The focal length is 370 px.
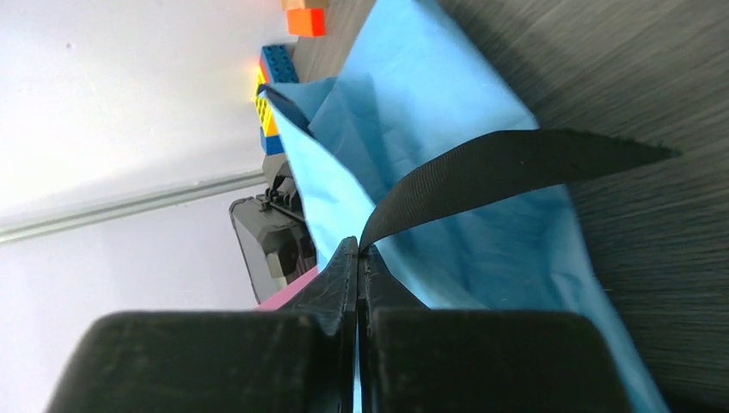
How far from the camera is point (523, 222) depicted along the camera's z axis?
0.512 ft

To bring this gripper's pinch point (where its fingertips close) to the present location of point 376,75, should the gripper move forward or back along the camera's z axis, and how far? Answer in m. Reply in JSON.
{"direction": "forward", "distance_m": 0.061}

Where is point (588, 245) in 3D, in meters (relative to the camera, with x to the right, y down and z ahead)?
(0.110, 0.019, 0.182)

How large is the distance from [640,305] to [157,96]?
1.850 ft

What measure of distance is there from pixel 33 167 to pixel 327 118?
577 millimetres

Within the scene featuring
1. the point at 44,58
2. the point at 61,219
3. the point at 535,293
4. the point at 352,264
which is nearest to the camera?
the point at 352,264

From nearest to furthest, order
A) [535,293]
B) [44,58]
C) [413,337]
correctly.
[413,337]
[535,293]
[44,58]

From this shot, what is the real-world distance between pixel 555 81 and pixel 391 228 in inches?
4.41

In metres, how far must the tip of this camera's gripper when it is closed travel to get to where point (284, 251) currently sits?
0.269

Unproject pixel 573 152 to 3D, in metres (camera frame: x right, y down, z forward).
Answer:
(0.077, -0.020, 0.137)

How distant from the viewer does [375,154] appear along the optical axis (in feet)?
0.724

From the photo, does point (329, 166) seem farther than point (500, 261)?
Yes

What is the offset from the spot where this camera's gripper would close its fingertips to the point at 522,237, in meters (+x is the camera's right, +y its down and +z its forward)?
(0.069, -0.004, 0.007)

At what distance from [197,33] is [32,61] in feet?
0.536

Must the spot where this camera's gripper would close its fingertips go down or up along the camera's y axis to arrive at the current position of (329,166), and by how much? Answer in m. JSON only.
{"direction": "up", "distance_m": 0.039}

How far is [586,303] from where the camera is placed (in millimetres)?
135

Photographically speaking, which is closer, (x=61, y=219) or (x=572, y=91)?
(x=572, y=91)

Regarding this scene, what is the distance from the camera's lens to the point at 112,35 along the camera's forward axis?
1.247 ft

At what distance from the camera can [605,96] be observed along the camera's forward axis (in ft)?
0.517

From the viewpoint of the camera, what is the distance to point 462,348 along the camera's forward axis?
33 mm

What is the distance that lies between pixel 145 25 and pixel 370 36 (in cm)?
29.7

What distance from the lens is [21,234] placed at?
70.6cm

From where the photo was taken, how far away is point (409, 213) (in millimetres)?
137

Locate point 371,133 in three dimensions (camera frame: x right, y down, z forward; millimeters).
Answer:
(3, -45, 225)

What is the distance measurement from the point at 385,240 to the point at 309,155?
8.3cm

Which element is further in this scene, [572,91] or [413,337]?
[572,91]

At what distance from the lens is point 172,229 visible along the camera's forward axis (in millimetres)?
817
